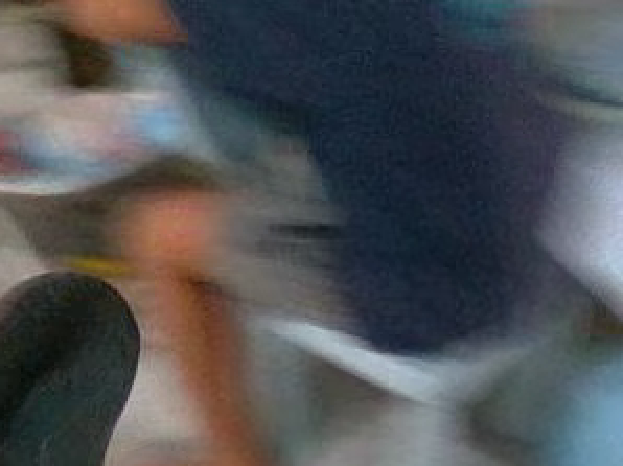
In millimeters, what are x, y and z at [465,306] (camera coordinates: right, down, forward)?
(160, 77, 875)

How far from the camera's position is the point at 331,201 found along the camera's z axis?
2.942 ft

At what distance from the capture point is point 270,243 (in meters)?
0.923

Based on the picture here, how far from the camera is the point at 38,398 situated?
75 millimetres

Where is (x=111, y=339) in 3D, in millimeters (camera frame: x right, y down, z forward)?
(-23, 12, 96)

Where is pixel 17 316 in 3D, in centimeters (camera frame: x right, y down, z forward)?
(-3.0, 0.9, 8.8)

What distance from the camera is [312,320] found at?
942 millimetres

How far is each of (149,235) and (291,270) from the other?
176mm

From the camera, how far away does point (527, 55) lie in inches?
34.78

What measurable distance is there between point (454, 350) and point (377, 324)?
88 mm

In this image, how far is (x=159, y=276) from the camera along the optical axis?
973 mm

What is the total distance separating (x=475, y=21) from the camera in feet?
2.806

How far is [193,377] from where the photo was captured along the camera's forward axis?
1006 mm

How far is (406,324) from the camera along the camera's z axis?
2.912ft
